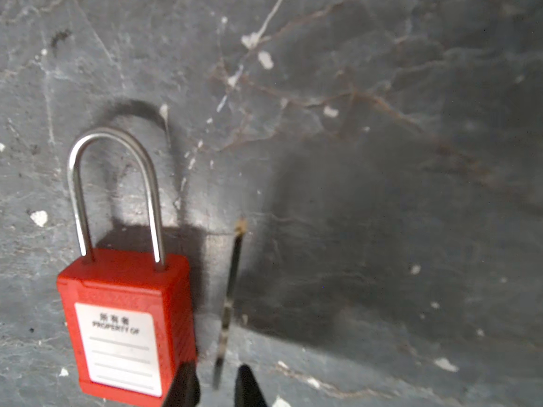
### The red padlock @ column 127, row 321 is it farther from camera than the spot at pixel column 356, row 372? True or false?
False.

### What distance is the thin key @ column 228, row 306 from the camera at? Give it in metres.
0.11 metres.

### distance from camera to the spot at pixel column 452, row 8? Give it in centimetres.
8 centimetres.

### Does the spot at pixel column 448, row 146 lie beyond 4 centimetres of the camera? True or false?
True.

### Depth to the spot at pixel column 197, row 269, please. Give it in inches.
4 inches.

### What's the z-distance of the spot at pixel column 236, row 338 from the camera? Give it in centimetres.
11 centimetres.

